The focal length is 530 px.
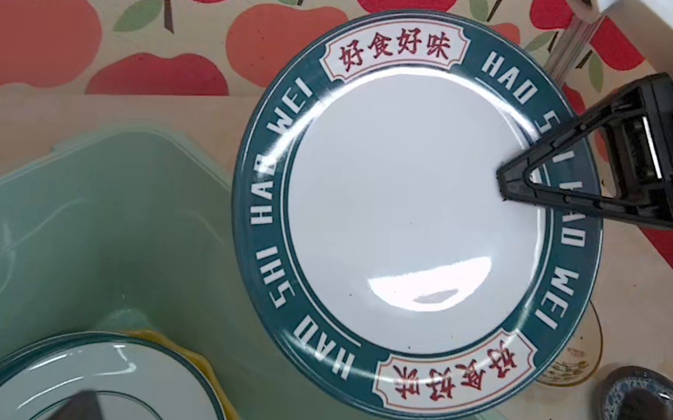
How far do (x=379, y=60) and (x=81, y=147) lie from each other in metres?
0.220

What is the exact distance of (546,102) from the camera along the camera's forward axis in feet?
0.846

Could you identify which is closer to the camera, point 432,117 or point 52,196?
point 432,117

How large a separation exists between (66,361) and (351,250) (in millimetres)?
279

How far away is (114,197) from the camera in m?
0.402

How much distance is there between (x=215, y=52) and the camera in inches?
27.59

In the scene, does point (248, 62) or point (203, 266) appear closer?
point (203, 266)

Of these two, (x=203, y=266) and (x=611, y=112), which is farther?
(x=203, y=266)

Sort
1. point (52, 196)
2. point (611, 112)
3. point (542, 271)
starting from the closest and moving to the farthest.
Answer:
point (611, 112), point (542, 271), point (52, 196)

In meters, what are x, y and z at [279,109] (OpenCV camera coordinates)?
(-0.026, -0.045, 0.244)

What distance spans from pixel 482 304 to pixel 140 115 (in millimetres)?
538

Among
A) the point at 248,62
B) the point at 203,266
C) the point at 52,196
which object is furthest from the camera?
the point at 248,62

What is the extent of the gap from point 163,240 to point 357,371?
0.244m

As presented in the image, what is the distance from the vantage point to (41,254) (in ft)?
1.256

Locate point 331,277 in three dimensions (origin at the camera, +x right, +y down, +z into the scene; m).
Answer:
(-0.002, 0.027, 0.252)

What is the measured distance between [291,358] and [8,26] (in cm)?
55.0

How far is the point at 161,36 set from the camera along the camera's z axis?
65.6 cm

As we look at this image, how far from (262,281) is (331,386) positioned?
0.051 m

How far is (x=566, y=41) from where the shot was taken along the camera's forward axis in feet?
3.011

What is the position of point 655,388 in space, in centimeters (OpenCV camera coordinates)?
(35.3, 17.9, 60.1)

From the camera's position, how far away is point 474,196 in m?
0.264

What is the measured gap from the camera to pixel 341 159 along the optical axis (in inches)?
9.98

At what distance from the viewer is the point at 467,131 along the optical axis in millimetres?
261
